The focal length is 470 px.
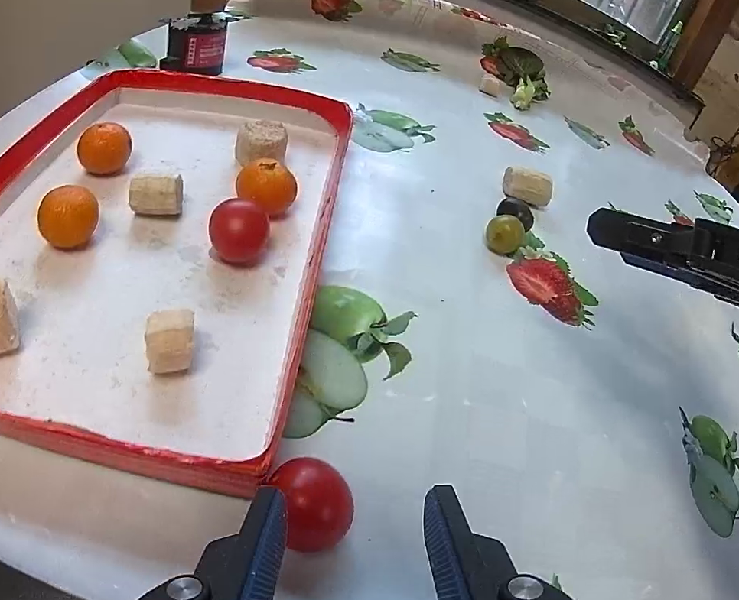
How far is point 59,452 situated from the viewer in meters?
0.141

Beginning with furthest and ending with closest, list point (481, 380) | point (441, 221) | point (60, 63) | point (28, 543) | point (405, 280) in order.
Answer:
point (60, 63) → point (441, 221) → point (405, 280) → point (481, 380) → point (28, 543)

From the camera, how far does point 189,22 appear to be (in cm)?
37.0

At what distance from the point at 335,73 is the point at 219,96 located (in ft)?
0.582

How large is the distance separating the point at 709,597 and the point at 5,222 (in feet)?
1.499

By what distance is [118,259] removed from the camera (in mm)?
217

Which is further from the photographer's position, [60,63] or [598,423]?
[60,63]

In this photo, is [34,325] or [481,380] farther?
[481,380]

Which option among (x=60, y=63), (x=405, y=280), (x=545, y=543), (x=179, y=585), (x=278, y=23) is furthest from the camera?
(x=60, y=63)

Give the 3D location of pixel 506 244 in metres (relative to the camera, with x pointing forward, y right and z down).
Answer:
(0.300, 0.089, -0.038)

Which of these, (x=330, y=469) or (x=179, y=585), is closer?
(x=179, y=585)

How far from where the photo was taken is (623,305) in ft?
1.046

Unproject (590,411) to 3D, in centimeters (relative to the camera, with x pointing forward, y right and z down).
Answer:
(23.5, 12.2, 5.7)

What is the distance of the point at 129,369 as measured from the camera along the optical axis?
0.583ft

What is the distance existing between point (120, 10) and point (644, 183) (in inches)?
63.53

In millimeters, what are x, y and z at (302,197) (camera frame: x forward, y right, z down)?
(289, -41, -65)

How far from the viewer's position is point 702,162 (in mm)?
732

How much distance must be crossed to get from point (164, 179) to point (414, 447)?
18.8cm

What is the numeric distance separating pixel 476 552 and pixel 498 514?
10.8 cm

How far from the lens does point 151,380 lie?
177mm

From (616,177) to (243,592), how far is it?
589 millimetres

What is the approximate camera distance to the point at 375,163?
347 millimetres

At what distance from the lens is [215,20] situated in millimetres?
383
